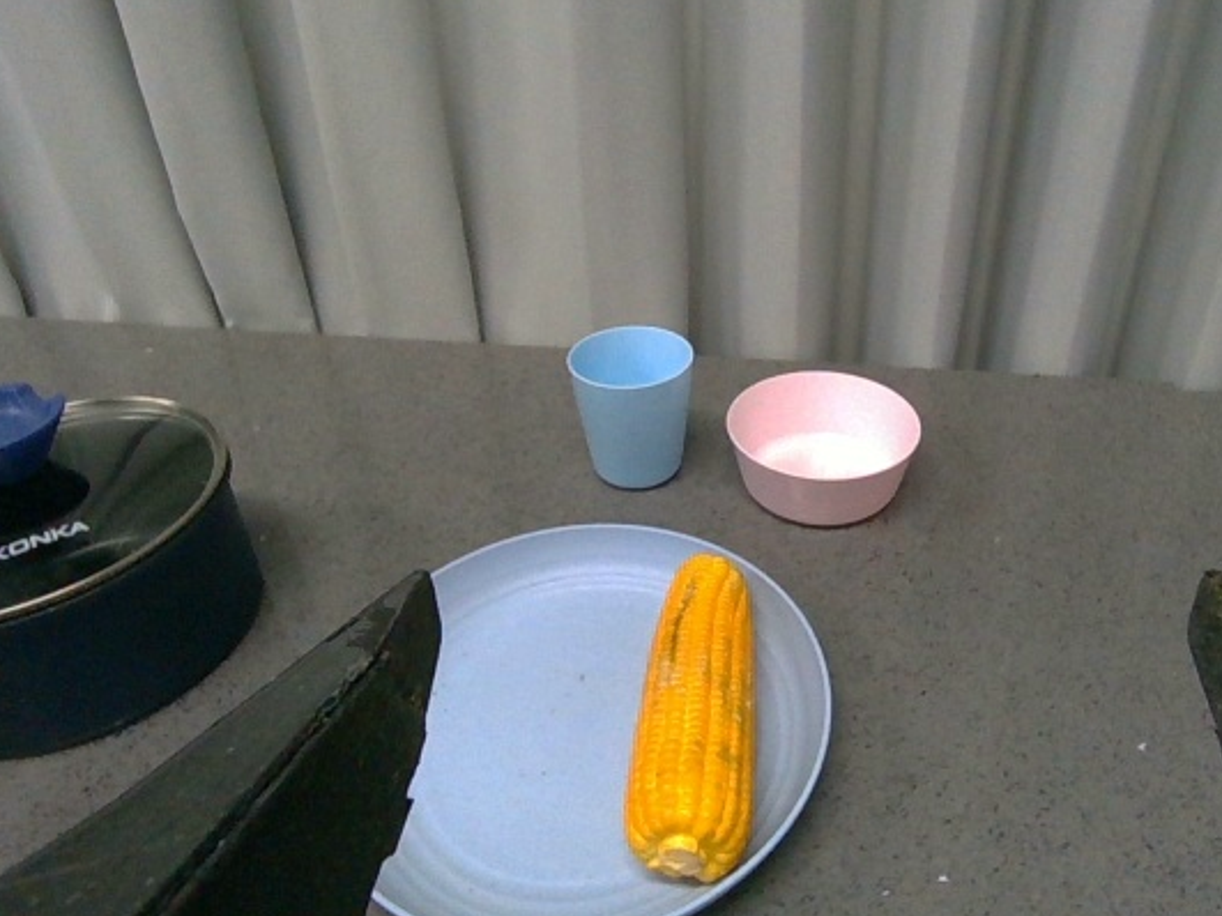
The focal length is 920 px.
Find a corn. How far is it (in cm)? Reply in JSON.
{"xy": [691, 779], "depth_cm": 34.4}
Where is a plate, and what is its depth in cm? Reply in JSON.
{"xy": [514, 843], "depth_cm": 36.5}
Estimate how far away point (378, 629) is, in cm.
8.6
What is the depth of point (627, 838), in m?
0.34
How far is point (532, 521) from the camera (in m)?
0.55
